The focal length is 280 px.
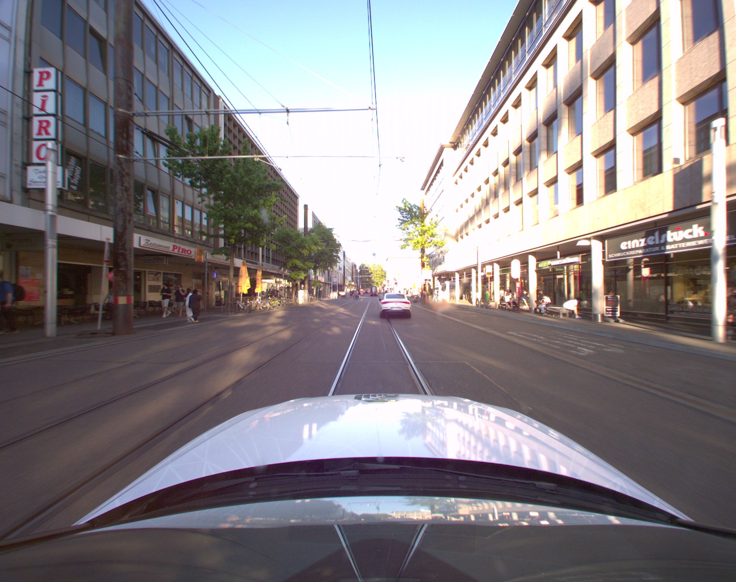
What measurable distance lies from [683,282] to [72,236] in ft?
80.2

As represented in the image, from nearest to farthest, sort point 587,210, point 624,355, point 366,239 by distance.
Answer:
point 624,355, point 587,210, point 366,239

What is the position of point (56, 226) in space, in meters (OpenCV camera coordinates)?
(-9.93, -1.96, 8.62)

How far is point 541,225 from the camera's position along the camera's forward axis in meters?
15.9

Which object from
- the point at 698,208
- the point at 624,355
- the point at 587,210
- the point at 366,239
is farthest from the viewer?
the point at 366,239

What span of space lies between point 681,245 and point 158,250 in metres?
20.9

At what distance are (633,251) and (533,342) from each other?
632 cm

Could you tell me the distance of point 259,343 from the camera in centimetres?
845

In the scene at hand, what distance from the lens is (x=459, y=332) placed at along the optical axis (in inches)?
416

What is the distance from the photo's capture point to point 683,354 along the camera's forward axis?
21.2 feet

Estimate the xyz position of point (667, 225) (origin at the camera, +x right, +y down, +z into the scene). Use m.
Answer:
(10.08, -2.15, 9.42)

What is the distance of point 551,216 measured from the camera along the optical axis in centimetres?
1544

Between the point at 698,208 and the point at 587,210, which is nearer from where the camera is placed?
the point at 698,208

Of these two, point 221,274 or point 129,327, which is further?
point 221,274

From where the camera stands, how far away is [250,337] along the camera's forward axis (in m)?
9.39

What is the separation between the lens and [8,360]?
5.90 metres

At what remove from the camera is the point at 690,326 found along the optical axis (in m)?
10.6

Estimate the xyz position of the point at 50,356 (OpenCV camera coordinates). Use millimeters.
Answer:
(-7446, 1524, 6365)

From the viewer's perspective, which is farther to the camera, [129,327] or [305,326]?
[305,326]

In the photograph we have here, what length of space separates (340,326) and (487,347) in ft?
21.4

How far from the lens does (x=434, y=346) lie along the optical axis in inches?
300

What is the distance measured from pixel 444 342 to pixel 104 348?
9.18m

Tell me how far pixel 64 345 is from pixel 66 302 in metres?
8.48
